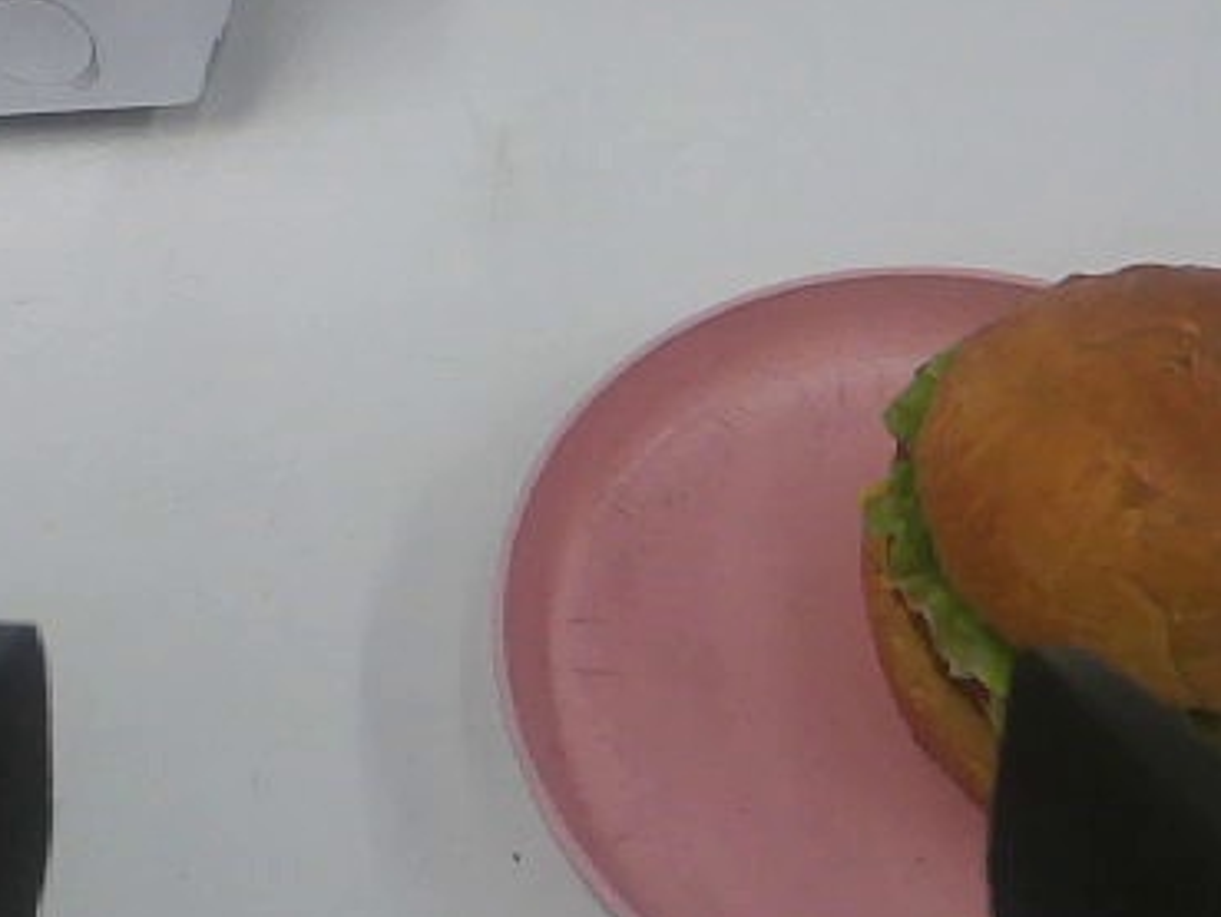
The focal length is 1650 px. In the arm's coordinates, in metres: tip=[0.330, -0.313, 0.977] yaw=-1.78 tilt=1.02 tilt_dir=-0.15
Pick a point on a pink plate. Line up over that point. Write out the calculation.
Pink plate: pixel (732, 786)
Going straight down, the gripper lands: below the image
Gap right in the image: about 0.029 m
Gap up in the image: about 0.094 m
Image right, in the arm's axes = (cos(yaw), sin(yaw)) = (cos(-1.78), sin(-1.78)) = (-0.208, -0.978)
Image up, in the arm's axes = (-sin(yaw), cos(yaw)) = (0.978, -0.208)
Move = gap right * image right + gap up * image up = 0.029 * (-0.208, -0.978) + 0.094 * (0.978, -0.208) = (0.086, -0.048) m
Target = tip + move = (0.330, -0.313) + (0.086, -0.048) = (0.416, -0.361) m
Distance to move = sqrt(0.086^2 + (-0.048)^2) = 0.098 m
Already lined up (within 0.02 m)? 0.098 >= 0.02, so no
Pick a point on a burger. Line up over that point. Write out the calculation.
Burger: pixel (1176, 471)
Going straight down, the gripper lands: below the image
Gap right in the image: about 0.106 m
Gap up in the image: about 0.111 m
Image right, in the arm's axes = (cos(yaw), sin(yaw)) = (cos(-1.78), sin(-1.78)) = (-0.208, -0.978)
Image up, in the arm's axes = (-sin(yaw), cos(yaw)) = (0.978, -0.208)
Move = gap right * image right + gap up * image up = 0.106 * (-0.208, -0.978) + 0.111 * (0.978, -0.208) = (0.087, -0.127) m
Target = tip + move = (0.330, -0.313) + (0.087, -0.127) = (0.417, -0.440) m
Distance to move = sqrt(0.087^2 + (-0.127)^2) = 0.154 m
Already lined up (within 0.02 m)? 0.154 >= 0.02, so no
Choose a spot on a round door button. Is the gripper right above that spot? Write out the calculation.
Round door button: pixel (34, 41)
Going straight down, the gripper lands: below the image
Gap right in the image: about -0.168 m
Gap up in the image: about 0.328 m
Image right, in the arm's axes = (cos(yaw), sin(yaw)) = (cos(-1.78), sin(-1.78)) = (-0.208, -0.978)
Image up, in the arm's axes = (-sin(yaw), cos(yaw)) = (0.978, -0.208)
Move = gap right * image right + gap up * image up = -0.168 * (-0.208, -0.978) + 0.328 * (0.978, -0.208) = (0.356, 0.096) m
Target = tip + move = (0.330, -0.313) + (0.356, 0.096) = (0.686, -0.217) m
Distance to move = sqrt(0.356^2 + 0.096^2) = 0.369 m
Lined up (within 0.02 m)? 0.369 >= 0.02, so no
